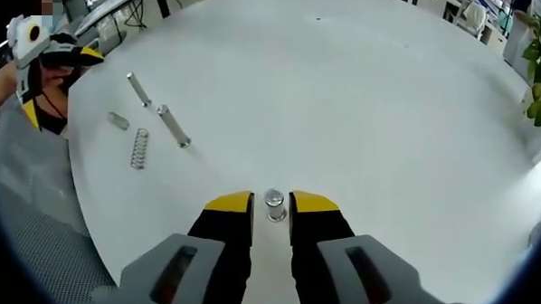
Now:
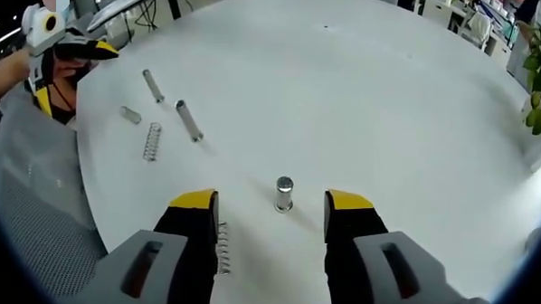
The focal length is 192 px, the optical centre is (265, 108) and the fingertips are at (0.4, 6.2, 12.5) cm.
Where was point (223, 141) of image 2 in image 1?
[210, 145]
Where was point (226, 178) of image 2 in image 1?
[215, 184]
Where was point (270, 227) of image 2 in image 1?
[261, 234]
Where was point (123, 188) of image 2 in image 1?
[114, 198]
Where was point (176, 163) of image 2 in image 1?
[165, 170]
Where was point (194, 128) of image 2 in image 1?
[181, 134]
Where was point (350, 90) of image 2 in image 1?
[345, 85]
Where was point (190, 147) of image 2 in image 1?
[177, 152]
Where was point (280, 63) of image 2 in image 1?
[271, 59]
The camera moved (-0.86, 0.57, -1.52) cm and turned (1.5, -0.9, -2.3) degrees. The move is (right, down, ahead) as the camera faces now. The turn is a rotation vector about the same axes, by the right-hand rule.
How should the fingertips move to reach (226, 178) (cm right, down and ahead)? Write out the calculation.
Same point in image 1: (215, 184)
Lens distortion: too large to triangulate
Depth by eye ≈ 18.7 cm
Right of the camera ≈ -4.0 cm
Down from the camera ≈ 7.3 cm
From the fingertips = (right, down, depth) - fingertips = (-4.0, 7.3, 18.7) - (0.4, 6.2, 12.5) = (-4.4, 1.1, 6.2) cm
Is that point where the fingertips would close? no
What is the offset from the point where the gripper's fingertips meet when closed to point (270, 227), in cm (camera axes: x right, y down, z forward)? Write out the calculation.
Same point in image 1: (261, 234)
Lens distortion: too large to triangulate
Depth by eye ≈ 15.0 cm
Right of the camera ≈ 0.4 cm
Down from the camera ≈ 10.8 cm
From the fingertips = (right, down, depth) - fingertips = (0.4, 10.8, 15.0) - (0.4, 6.2, 12.5) = (0.0, 4.6, 2.5) cm
Is that point where the fingertips would close? no
